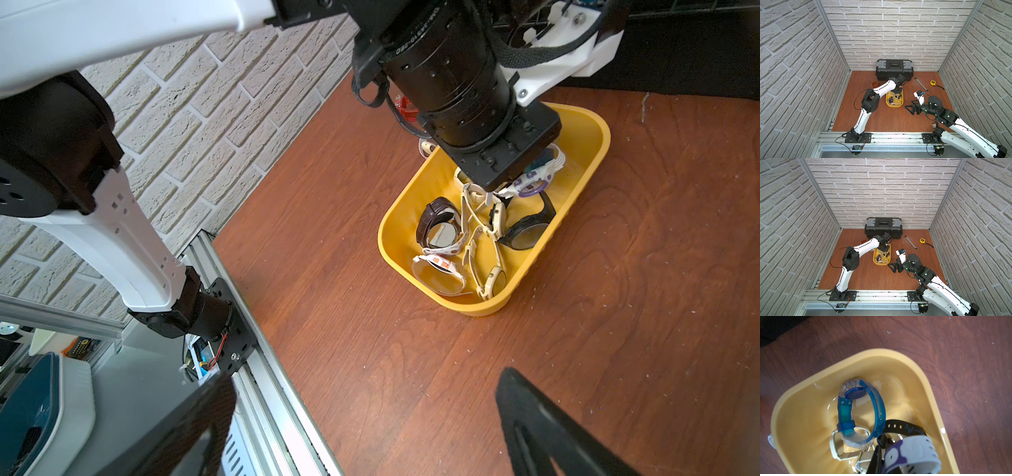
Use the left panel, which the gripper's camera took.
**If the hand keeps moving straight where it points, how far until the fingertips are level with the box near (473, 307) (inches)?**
roughly 4.9 inches

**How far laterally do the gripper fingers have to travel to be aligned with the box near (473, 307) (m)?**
0.091 meters right

